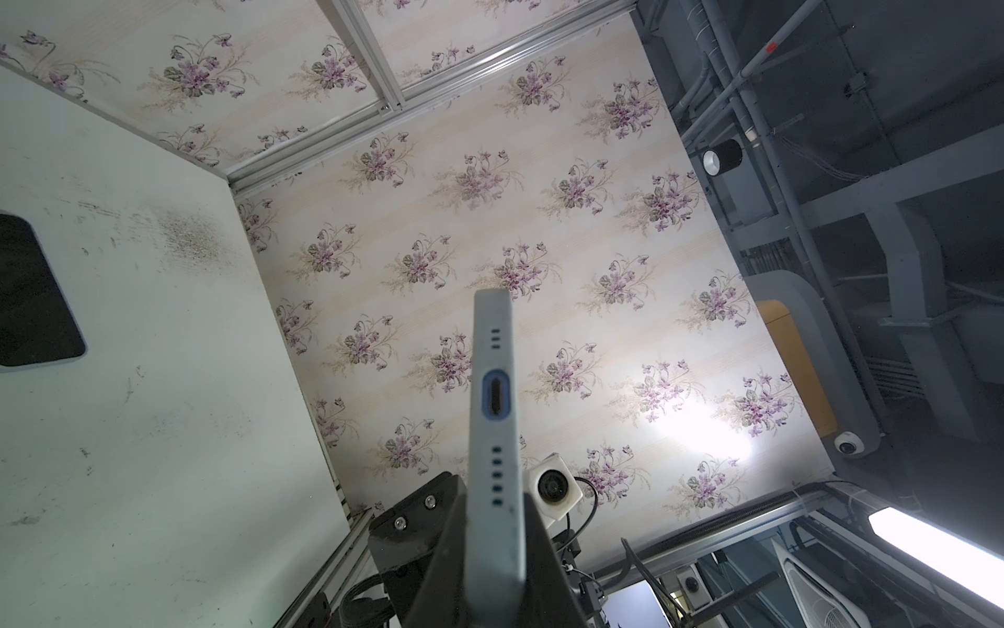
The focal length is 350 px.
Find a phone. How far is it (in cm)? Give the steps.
Pixel: (497, 530)
Edge pixels: (469, 458), (519, 458)
Size in the image = 519 - 469 = 50 px
Actual size ≈ 1.0 cm
Distance from the camera = focal length * actual size / size in the image = 350 * 1.0 / 50 = 7.0 cm
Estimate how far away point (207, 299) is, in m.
0.560
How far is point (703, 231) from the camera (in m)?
0.773
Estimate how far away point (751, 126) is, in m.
2.138
